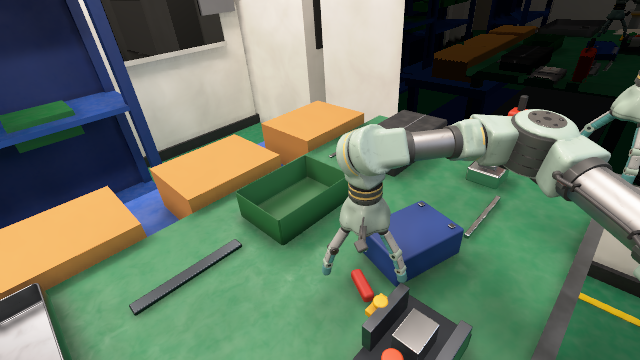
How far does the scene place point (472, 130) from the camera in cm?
51.0

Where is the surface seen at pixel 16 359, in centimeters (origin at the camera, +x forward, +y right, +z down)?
(63.5, -59.7, 35.3)

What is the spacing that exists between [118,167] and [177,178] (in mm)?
1623

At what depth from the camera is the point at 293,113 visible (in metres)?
1.52

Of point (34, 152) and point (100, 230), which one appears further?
point (34, 152)

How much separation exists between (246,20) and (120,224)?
2.75m

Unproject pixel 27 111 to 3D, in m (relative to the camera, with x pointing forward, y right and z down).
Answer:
(1.792, -1.624, -0.380)

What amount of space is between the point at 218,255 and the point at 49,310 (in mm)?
352

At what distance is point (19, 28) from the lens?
1.77 metres

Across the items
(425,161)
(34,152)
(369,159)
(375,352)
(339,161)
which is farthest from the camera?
(34,152)

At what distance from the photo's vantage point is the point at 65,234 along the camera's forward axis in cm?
87.7

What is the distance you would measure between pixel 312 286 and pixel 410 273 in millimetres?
222

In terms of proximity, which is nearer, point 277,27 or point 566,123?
point 566,123

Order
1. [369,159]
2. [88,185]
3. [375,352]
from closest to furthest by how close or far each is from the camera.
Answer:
[369,159] < [375,352] < [88,185]

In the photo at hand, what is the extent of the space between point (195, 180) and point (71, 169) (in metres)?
1.66

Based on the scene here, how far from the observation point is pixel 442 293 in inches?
27.55

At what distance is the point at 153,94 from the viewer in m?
2.81

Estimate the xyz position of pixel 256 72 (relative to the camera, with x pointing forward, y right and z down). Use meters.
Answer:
(3.338, -0.657, -1.112)

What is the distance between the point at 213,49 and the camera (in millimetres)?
3054

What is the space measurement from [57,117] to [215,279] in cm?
159.9

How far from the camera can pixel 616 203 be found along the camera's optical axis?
39.6cm

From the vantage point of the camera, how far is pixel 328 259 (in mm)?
607
